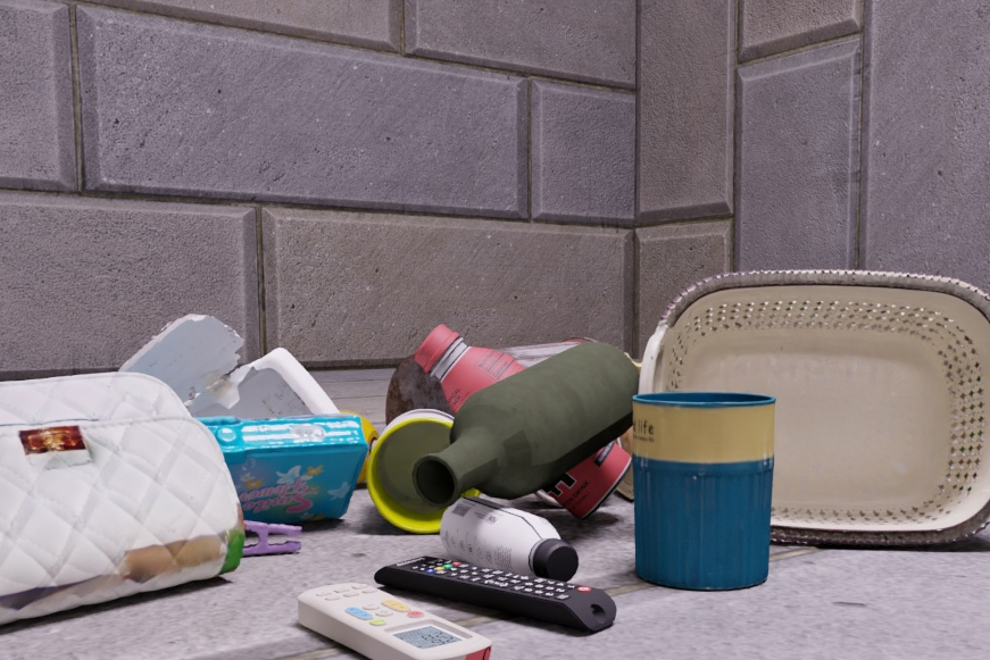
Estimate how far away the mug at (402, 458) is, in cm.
77.8
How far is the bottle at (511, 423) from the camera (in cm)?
65.4
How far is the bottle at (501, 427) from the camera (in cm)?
77.6
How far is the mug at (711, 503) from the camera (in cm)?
62.6
